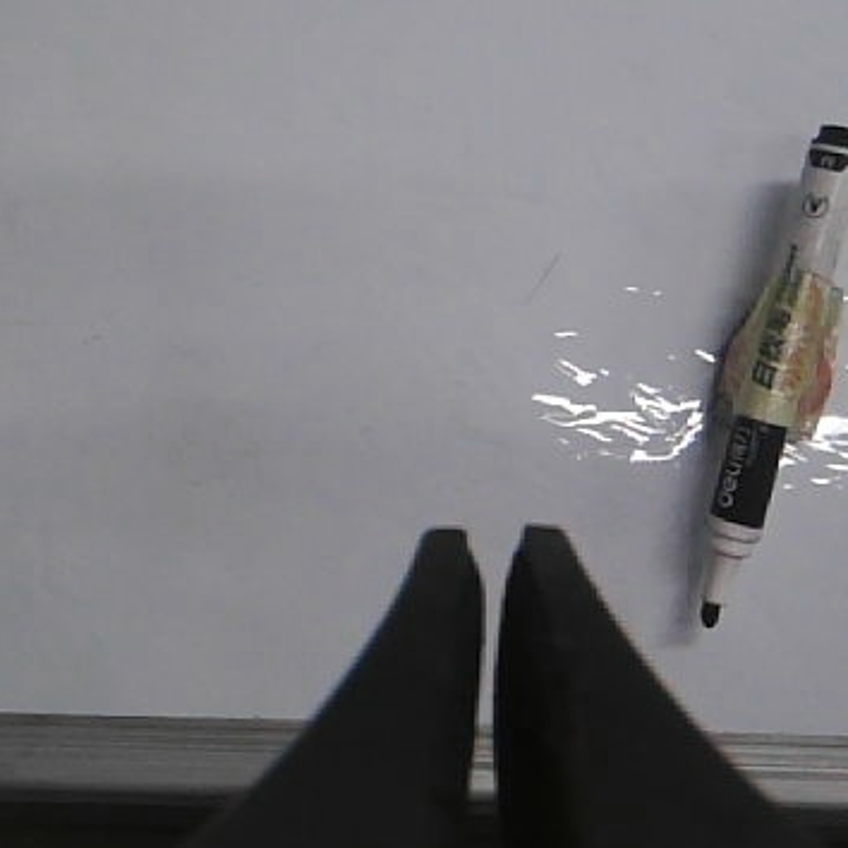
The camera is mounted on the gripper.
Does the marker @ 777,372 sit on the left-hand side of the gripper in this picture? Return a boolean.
false
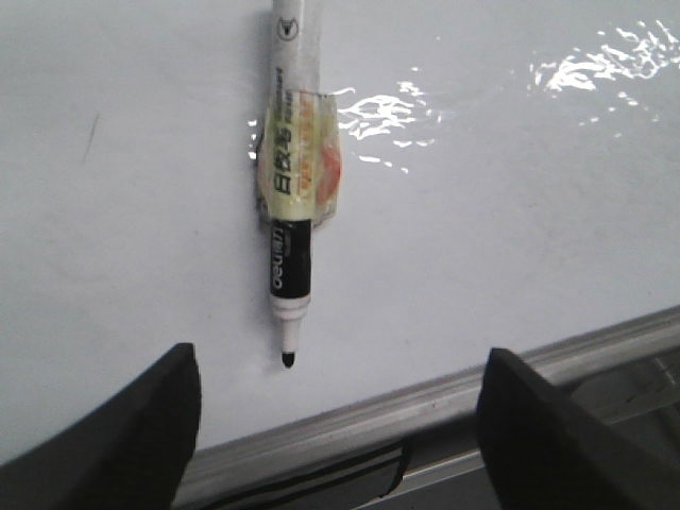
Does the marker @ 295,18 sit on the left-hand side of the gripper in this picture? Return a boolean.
true
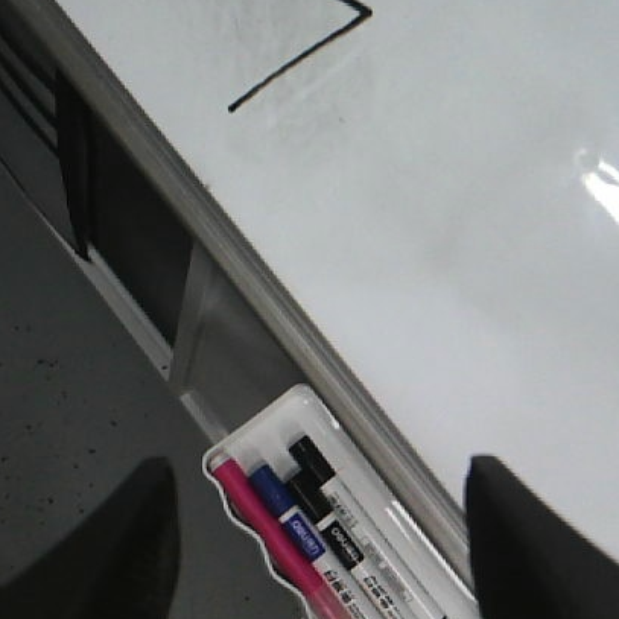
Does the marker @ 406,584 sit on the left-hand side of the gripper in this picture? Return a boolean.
false
